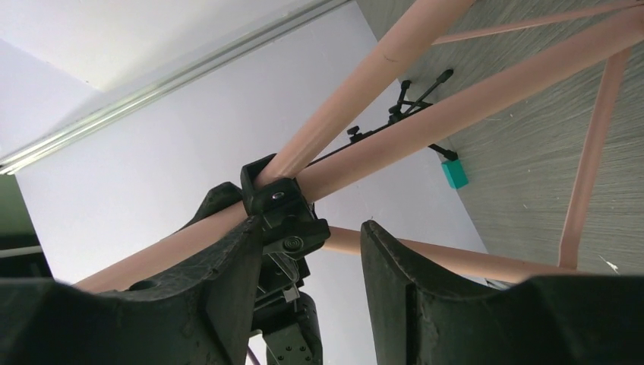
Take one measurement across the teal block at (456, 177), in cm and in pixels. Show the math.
Real size ≈ 5.0 cm
Opposite edges: (450, 161), (460, 187)
Size in the image = sqrt((460 - 450)^2 + (187 - 161)^2) = 28 px
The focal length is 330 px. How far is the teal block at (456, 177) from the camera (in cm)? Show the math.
Depth = focal length * real size / size in the image = 330 * 5.0 / 28 = 58.9 cm
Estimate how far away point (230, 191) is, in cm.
17.6
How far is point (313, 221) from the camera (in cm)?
15.2
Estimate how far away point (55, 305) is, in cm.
3.5
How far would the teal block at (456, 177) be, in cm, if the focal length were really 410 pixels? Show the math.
Depth = focal length * real size / size in the image = 410 * 5.0 / 28 = 73.2 cm
